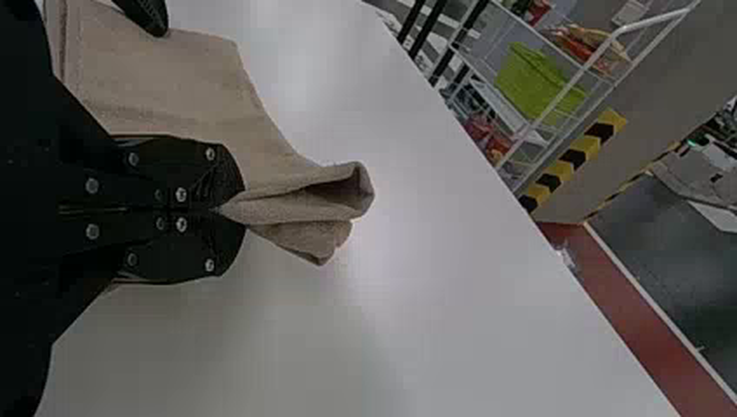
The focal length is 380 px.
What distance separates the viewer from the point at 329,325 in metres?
0.273

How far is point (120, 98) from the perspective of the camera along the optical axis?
0.318 meters

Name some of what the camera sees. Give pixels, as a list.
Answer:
- towel (296, 197)

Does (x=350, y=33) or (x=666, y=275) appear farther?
(x=666, y=275)

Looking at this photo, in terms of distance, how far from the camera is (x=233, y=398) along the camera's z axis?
0.693ft

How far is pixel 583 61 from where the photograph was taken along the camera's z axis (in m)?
1.433

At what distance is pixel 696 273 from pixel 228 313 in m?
4.435

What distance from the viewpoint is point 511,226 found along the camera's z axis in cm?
50.7

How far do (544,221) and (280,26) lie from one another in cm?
238.8

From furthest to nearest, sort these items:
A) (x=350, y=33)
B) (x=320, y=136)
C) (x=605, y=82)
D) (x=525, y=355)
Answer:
(x=605, y=82), (x=350, y=33), (x=320, y=136), (x=525, y=355)

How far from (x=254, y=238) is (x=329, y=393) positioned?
12.6 cm

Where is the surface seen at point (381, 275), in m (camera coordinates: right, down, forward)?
(0.006, 0.060, 0.331)

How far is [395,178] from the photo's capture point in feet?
1.488

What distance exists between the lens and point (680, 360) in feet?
7.369

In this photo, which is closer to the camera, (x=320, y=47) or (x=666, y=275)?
(x=320, y=47)

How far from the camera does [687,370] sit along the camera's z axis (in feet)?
7.213

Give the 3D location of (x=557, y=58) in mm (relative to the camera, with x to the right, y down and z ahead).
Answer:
(756, -616, 1550)

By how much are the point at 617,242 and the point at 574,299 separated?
10.454 ft
